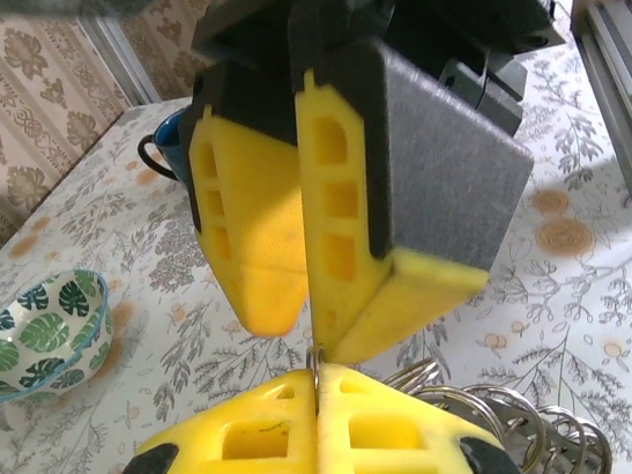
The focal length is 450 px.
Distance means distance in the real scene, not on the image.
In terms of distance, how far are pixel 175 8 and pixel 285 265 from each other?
71.4 centimetres

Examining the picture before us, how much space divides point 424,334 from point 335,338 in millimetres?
242

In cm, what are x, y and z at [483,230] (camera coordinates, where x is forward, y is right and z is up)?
(9.8, 3.6, 0.1)

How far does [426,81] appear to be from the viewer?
0.269 feet

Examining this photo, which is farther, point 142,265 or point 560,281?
point 142,265

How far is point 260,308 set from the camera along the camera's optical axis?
0.129 m

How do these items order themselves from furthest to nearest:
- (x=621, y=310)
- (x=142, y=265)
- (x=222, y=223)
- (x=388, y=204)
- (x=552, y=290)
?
(x=142, y=265) > (x=552, y=290) > (x=621, y=310) > (x=222, y=223) > (x=388, y=204)

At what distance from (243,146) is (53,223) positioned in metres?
0.566

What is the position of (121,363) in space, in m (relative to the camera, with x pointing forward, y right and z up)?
(0.385, -0.167, -0.109)

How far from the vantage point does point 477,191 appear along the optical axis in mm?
96

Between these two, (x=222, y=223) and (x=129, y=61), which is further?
(x=129, y=61)

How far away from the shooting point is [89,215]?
0.574 m

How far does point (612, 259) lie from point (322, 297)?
0.307 m

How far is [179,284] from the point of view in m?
0.433

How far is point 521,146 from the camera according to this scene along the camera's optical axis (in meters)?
0.107

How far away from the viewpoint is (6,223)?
1.990ft

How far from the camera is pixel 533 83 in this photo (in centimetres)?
49.6

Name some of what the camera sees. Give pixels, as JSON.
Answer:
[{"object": "keyring", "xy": [503, 416]}]
